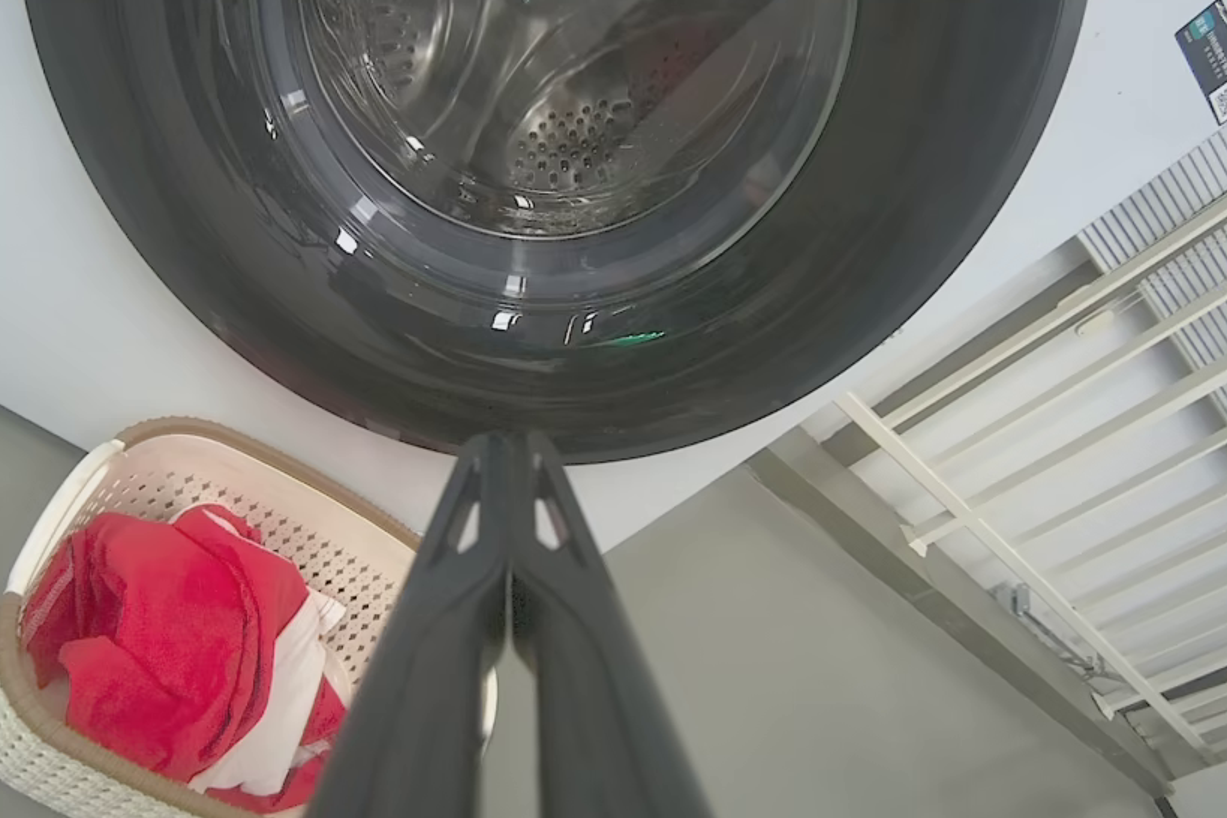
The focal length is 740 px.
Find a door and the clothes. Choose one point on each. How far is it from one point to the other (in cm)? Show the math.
Door: pixel (941, 185), depth ≈ 36.5 cm
Clothes: pixel (161, 634), depth ≈ 38.6 cm
Offset across the image ≈ 46.4 cm
Depth offset = 38.6 - 36.5 = 2.1 cm
Distance = sqrt(offset across the image^2 + depth offset^2) = sqrt(46.4^2 + 2.1^2) = 46.4 cm
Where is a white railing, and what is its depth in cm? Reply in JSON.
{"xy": [1119, 409], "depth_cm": 135.8}
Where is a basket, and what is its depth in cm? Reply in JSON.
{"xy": [42, 757], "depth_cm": 32.8}
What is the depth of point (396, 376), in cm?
45.6
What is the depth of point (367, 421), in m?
0.473
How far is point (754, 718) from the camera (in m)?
0.976
